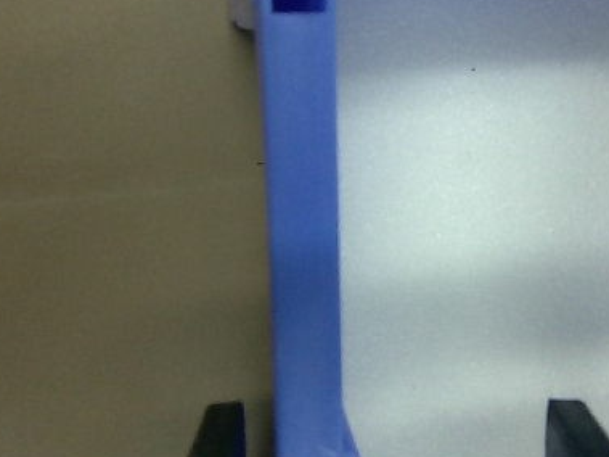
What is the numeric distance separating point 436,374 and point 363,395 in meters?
0.03

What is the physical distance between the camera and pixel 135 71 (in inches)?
8.94

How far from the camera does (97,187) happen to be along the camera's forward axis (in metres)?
0.23

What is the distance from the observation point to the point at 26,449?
0.809 ft

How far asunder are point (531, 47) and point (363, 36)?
0.05m

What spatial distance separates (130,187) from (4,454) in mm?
94

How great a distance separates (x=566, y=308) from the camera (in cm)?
25.5

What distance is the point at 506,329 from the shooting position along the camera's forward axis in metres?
0.25

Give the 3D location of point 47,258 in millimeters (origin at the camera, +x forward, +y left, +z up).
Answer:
(233, 79, -9)

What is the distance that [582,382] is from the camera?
0.26 metres

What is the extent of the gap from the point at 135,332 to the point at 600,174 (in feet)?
0.53

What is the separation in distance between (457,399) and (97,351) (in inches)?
4.72

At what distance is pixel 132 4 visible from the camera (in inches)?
8.76

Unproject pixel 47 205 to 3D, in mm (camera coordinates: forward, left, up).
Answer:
(230, 78, 7)

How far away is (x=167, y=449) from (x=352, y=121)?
12.3cm

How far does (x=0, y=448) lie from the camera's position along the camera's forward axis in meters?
0.24

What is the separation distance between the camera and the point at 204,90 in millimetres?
232

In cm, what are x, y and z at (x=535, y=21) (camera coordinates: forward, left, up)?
(22.6, -7.3, 6.5)
